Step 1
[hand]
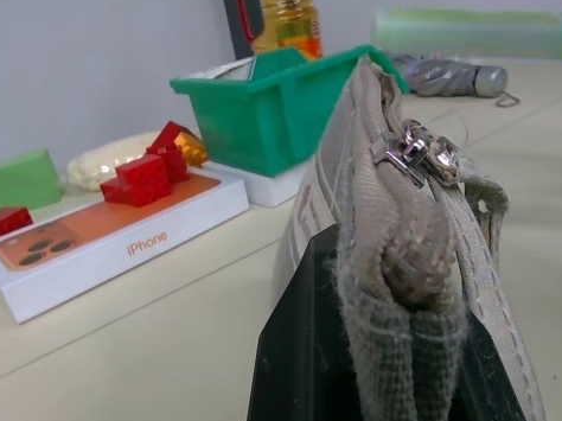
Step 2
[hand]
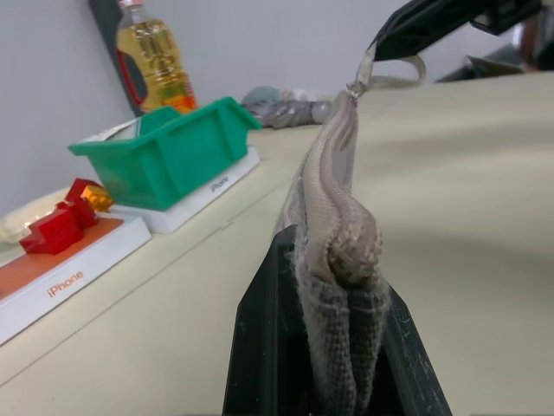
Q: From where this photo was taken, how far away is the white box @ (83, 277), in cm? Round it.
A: The white box @ (83, 277) has a depth from the camera of 30 cm.
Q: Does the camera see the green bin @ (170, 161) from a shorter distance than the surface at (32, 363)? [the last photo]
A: no
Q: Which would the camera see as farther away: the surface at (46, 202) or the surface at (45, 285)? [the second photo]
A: Measured from the camera, the farther of the surface at (46, 202) and the surface at (45, 285) is the surface at (46, 202).
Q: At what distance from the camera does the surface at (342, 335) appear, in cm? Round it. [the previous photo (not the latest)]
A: From where the picture was taken, the surface at (342, 335) is about 7 cm away.
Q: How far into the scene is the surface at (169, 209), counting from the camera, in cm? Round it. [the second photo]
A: The depth of the surface at (169, 209) is 35 cm.
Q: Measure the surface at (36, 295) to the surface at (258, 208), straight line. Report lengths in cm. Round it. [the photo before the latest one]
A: The distance from the surface at (36, 295) to the surface at (258, 208) is 17 cm.
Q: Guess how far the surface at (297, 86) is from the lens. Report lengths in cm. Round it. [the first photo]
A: The distance between the lens and the surface at (297, 86) is 36 cm.
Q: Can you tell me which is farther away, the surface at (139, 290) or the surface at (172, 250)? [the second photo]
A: Between the surface at (139, 290) and the surface at (172, 250), the one lying at greater depth is the surface at (172, 250).
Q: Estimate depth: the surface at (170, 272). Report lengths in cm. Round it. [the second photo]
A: The camera is separated from the surface at (170, 272) by 28 cm.
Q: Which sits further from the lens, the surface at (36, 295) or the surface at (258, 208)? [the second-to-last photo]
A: Between the surface at (258, 208) and the surface at (36, 295), the greater distance from the camera belongs to the surface at (258, 208).
